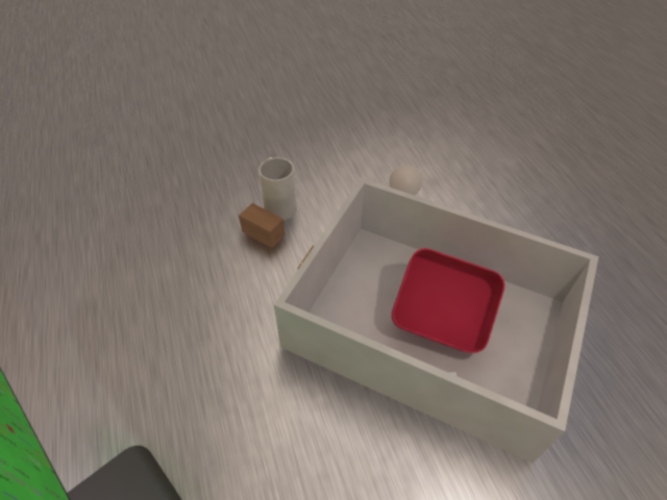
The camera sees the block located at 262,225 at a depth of nine hundred millimetres.
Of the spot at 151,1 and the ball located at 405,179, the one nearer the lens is the ball located at 405,179.
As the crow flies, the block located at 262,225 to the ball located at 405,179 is two hundred ninety-three millimetres.
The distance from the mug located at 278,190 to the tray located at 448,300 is three hundred sixty-one millimetres.
